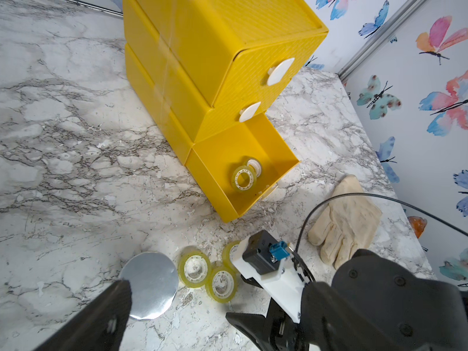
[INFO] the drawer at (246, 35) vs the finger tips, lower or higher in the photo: higher
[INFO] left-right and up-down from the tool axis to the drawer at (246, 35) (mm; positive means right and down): [26, -118]
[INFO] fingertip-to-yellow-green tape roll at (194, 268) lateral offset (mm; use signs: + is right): -39
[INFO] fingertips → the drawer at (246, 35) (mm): 203
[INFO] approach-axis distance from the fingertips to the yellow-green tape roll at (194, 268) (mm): 152
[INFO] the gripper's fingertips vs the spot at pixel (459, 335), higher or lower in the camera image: higher
